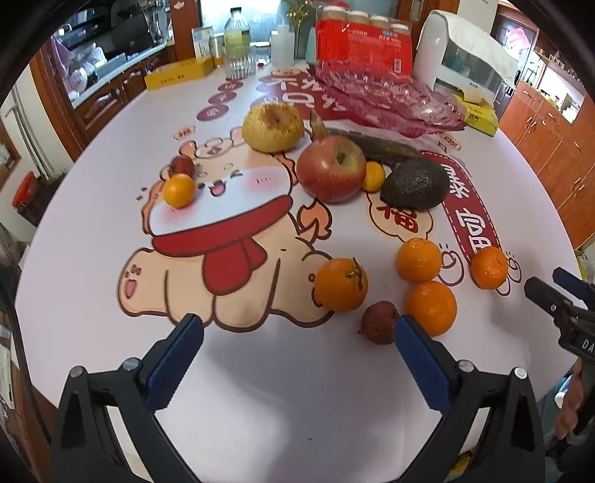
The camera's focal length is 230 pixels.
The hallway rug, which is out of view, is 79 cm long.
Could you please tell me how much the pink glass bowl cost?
I'm sorry, but the photo can't tell me what the bowl cost.
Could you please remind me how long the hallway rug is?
The hallway rug is 79 cm long, according to the note given.
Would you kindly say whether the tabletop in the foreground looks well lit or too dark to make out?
The tabletop looks well lit and is easy to make out.
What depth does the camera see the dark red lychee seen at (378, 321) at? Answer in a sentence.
It's about 0.144 m away.
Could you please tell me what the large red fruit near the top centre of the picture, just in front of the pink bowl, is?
It is an apple.
